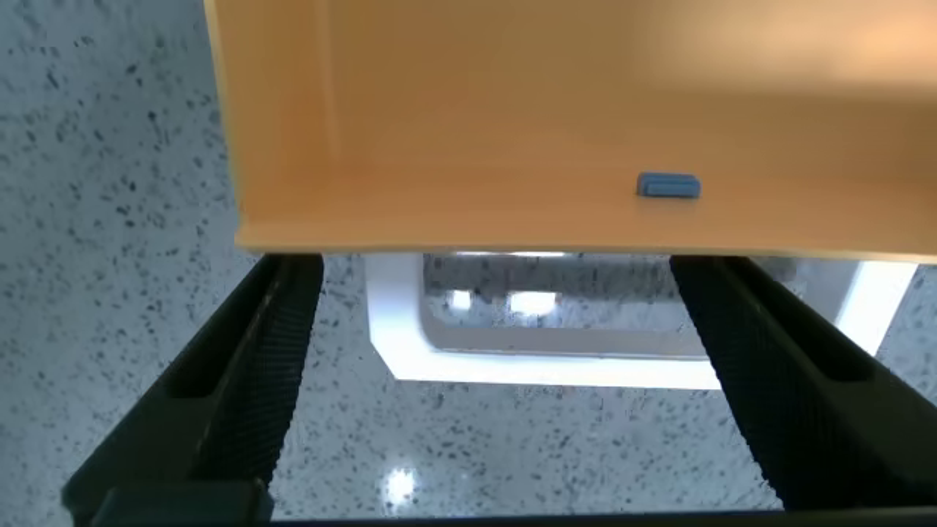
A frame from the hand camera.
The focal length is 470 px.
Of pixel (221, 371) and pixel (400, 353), pixel (221, 371) is higher.
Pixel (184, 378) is 95 millimeters above the work surface.
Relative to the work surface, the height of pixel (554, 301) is 0 millimeters.
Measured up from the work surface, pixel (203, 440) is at 105 millimeters.
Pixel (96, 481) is 112 millimeters above the work surface.
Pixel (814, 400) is 96 millimeters above the work surface.
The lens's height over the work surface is 154 millimeters.
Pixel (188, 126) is 0 millimeters above the work surface.
